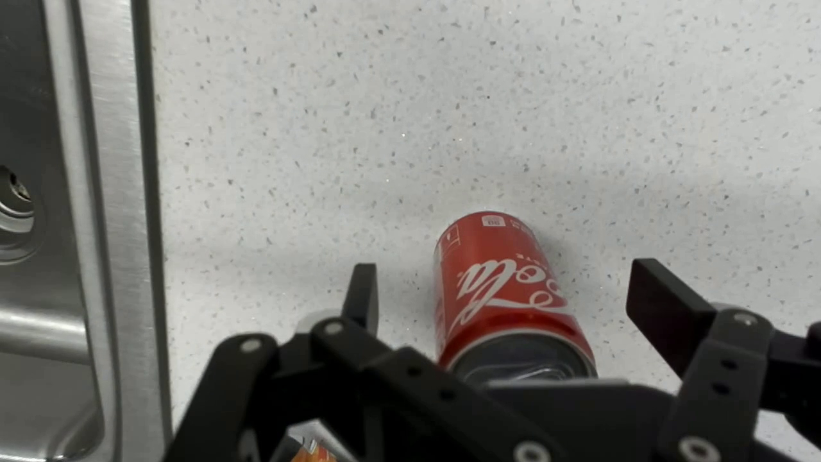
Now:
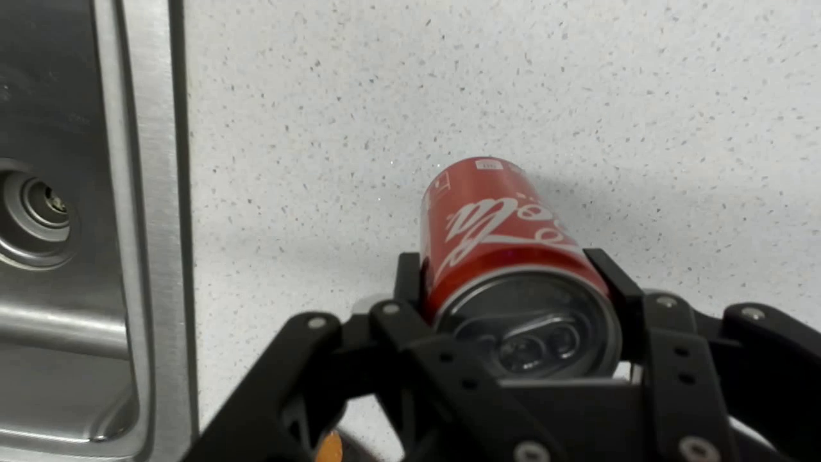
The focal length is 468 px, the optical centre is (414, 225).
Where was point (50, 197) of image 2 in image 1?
[15, 184]
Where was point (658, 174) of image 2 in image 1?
[724, 154]
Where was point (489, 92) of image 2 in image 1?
[523, 49]
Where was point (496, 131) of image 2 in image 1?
[530, 98]
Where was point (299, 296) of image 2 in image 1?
[290, 298]
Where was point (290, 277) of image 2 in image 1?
[279, 275]
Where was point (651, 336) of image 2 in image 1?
on the gripper
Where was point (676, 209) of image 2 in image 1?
[743, 197]
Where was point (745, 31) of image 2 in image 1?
out of view
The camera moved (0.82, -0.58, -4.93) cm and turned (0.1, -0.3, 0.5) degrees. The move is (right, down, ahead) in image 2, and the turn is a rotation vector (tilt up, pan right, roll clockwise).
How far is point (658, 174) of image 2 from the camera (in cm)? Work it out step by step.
Match in image 1: (724, 154)
Lens distortion: small
Without the rotation = (724, 154) rotated by (-0.1, 0.3, -0.5) degrees = (727, 152)
Shift in x = 727 − 658 = 69 px
Pixels from centre = 727 − 414 = 313 px
Depth = (focal length × move right − pixels from centre × move ahead) ÷ shift = (468 × 0.82 − 313 × (-4.93)) ÷ 69 = (383.76 − (-1543.09)) ÷ 69 = 1926.85 ÷ 69 = 27.9 cm
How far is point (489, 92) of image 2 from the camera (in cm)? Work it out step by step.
Match in image 1: (523, 49)
Lens distortion: small
Without the rotation = (523, 49) rotated by (-0.1, 0.3, -0.5) degrees = (524, 49)
Shift in y = 49 − 92 = -43 px
Pixels from centre = 49 − 225 = -176 px
Depth = (focal length × move down − pixels from centre × move ahead) ÷ shift = (468 × (-0.58) − (-176) × (-4.93)) ÷ (-43) = (-271.44 − 867.68) ÷ (-43) = -1139.12 ÷ (-43) = 26.5 cm
